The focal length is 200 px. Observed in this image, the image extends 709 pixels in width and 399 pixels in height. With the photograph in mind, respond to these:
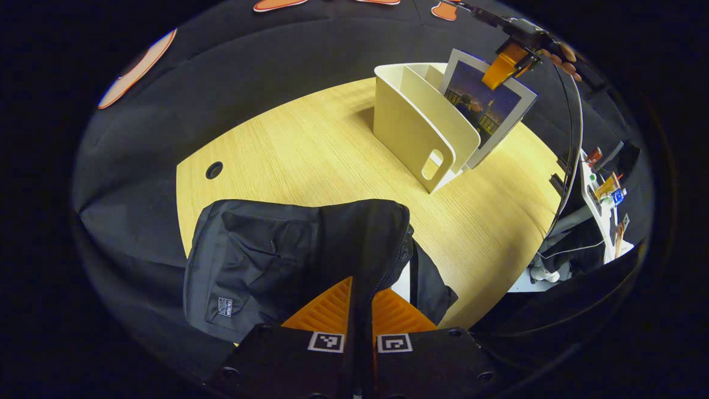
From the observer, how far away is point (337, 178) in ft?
1.346

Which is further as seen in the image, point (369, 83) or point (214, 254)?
point (369, 83)

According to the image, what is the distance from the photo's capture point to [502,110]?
226 mm

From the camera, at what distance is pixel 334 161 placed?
43.1 cm

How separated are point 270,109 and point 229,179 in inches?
11.25

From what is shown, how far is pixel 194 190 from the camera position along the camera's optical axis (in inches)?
15.57

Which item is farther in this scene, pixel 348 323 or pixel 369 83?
pixel 369 83

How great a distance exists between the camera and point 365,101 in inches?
20.98

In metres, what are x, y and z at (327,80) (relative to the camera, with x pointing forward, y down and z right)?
(0.512, -0.440, -0.089)

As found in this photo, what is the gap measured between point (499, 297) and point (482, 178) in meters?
0.336

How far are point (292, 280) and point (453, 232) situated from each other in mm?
324

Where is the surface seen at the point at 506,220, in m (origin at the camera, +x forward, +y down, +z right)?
(0.367, 0.055, 0.375)

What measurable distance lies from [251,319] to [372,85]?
80.2cm

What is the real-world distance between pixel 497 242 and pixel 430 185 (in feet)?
0.738

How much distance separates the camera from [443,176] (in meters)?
0.325

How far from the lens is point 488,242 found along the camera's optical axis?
0.345 meters

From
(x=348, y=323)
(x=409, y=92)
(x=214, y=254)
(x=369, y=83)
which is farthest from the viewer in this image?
(x=369, y=83)

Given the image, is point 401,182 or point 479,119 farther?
point 401,182

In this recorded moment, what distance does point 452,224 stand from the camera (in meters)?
0.366

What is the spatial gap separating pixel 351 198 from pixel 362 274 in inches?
10.50

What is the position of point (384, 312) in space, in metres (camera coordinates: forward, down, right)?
(0.092, 0.074, 0.017)

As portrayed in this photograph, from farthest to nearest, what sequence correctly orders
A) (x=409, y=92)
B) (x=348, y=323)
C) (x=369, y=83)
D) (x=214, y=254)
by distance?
(x=369, y=83)
(x=409, y=92)
(x=214, y=254)
(x=348, y=323)

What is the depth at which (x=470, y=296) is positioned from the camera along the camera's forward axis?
0.295 metres
